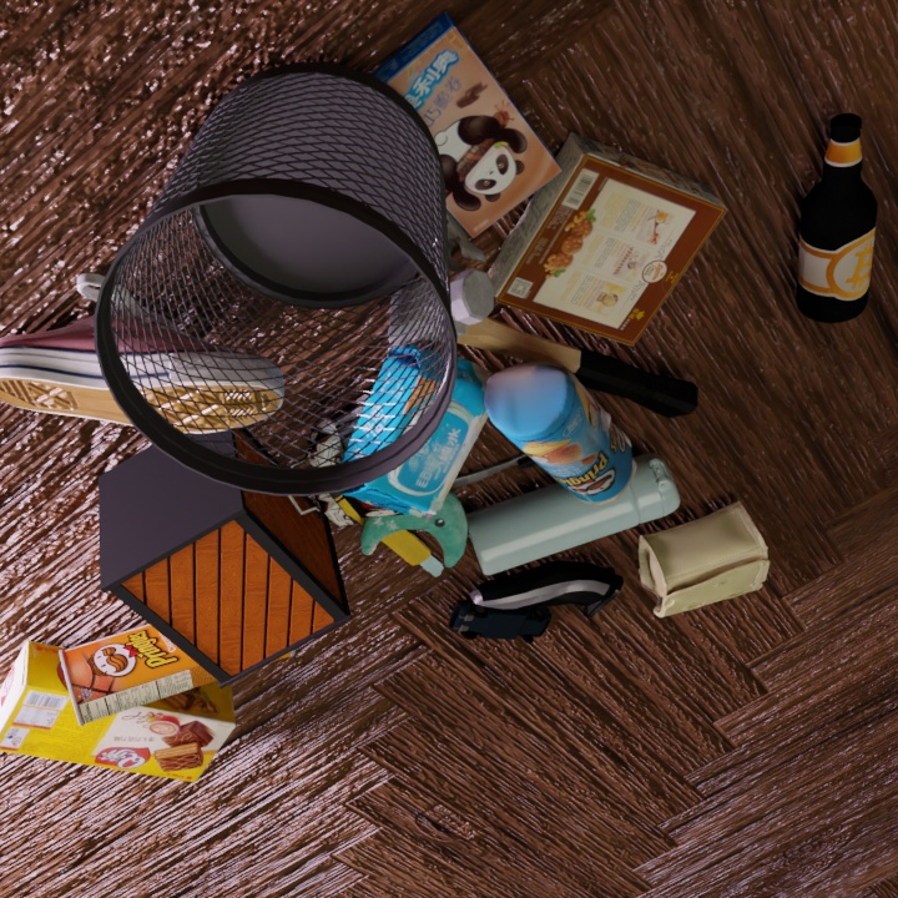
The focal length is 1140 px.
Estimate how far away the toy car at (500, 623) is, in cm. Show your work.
Opposite edges: (450, 616), (548, 625)
Physical size parallel to the image plane ~ 10.7 cm
Apparent size = sqrt((548 - 450)**2 + (625 - 616)**2) = 98 px
Distance from the camera = focal length * physical size / apparent size = 1140 * 10.7 / 98 = 124.5 cm
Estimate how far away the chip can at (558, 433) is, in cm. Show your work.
Opposite edges: (501, 370), (623, 491)
Physical size parallel to the image plane ~ 14.9 cm
Apparent size = sqrt((623 - 501)**2 + (491 - 370)**2) = 172 px
Distance from the camera = focal length * physical size / apparent size = 1140 * 14.9 / 172 = 98.8 cm
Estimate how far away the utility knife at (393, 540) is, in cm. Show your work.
Opposite edges: (334, 495), (444, 570)
Physical size parallel to the image plane ~ 13.2 cm
Apparent size = sqrt((444 - 334)**2 + (570 - 495)**2) = 133 px
Distance from the camera = focal length * physical size / apparent size = 1140 * 13.2 / 133 = 113.1 cm
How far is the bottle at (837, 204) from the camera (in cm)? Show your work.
Opposite edges: (846, 113), (829, 322)
Physical size parallel to the image plane ~ 17.6 cm
Apparent size = sqrt((846 - 829)**2 + (322 - 113)**2) = 210 px
Distance from the camera = focal length * physical size / apparent size = 1140 * 17.6 / 210 = 95.5 cm
